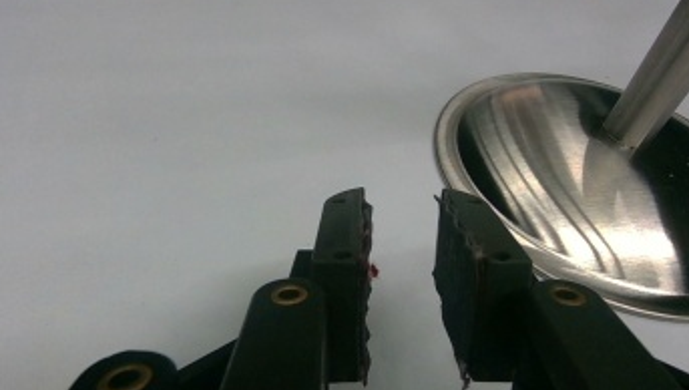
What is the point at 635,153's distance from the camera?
0.174 meters

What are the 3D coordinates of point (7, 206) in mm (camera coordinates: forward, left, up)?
(148, 112, -4)

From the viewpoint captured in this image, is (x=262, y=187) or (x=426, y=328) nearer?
(x=426, y=328)

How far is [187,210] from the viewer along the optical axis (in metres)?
0.153

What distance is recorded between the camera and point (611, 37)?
0.286 m

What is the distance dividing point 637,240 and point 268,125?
5.95 inches

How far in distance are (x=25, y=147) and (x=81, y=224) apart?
0.049 metres

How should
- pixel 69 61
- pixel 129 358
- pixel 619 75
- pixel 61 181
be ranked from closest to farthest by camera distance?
pixel 129 358
pixel 61 181
pixel 69 61
pixel 619 75

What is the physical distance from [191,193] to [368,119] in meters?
0.084

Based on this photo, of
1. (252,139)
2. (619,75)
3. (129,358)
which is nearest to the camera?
(129,358)

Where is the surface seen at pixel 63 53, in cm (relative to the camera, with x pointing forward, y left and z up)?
(21.6, 13.5, 6.8)

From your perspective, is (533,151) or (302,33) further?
(302,33)

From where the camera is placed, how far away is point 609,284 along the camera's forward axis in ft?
0.458

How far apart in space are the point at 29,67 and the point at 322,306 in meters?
0.210

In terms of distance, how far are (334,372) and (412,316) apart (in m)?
0.057

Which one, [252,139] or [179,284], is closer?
[179,284]

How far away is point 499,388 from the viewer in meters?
0.116

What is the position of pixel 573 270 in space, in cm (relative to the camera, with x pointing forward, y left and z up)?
(14.3, -7.7, -2.5)

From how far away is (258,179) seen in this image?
166 millimetres

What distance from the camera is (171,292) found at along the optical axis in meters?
0.130

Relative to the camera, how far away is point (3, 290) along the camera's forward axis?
0.127 meters

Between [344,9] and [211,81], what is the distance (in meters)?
0.112

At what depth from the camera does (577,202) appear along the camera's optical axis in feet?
0.540
